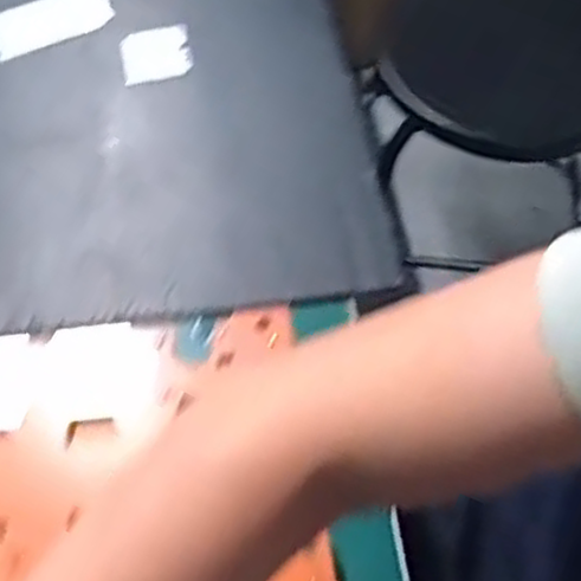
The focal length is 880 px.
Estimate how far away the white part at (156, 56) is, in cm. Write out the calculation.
Edge pixels: (121, 62), (190, 48)
Real size ≈ 5.6 cm
Apparent size = √((190 − 121)² + (62 − 48)²) = 70 px
Distance from the camera = focal length × real size / apparent size = 880 × 5.6 / 70 = 70.4 cm
